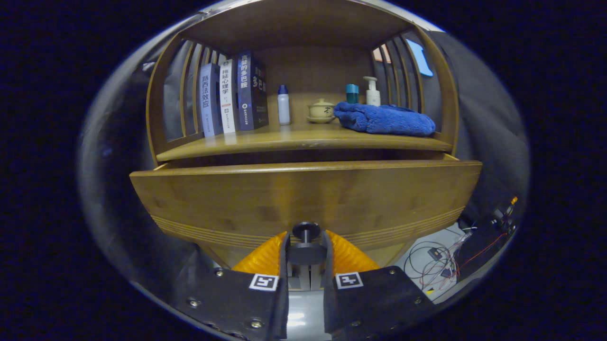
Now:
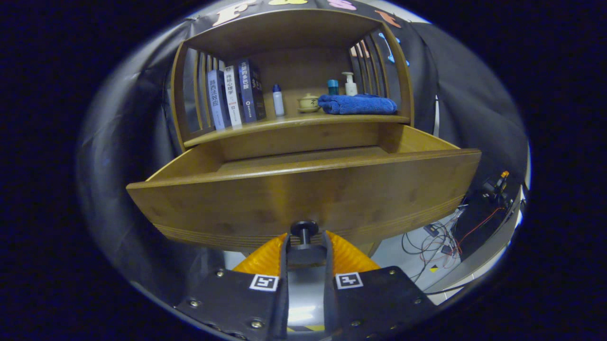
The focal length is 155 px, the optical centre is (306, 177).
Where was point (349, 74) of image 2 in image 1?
[372, 79]
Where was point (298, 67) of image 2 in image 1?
[311, 67]
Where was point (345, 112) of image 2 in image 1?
[375, 130]
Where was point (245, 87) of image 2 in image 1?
[243, 85]
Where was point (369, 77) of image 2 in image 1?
[397, 85]
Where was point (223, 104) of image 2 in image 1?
[215, 106]
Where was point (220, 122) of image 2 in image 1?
[209, 129]
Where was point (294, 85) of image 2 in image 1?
[304, 88]
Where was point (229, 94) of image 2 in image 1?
[223, 94]
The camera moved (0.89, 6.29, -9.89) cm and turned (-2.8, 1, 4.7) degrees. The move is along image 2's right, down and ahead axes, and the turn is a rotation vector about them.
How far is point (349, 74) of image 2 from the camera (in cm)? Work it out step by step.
Match in image 1: (372, 79)
Lens distortion: too large to triangulate
Depth: about 43.9 cm
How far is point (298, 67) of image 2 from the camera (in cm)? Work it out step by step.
Match in image 1: (311, 67)
Lens distortion: too large to triangulate
Depth: about 47.9 cm
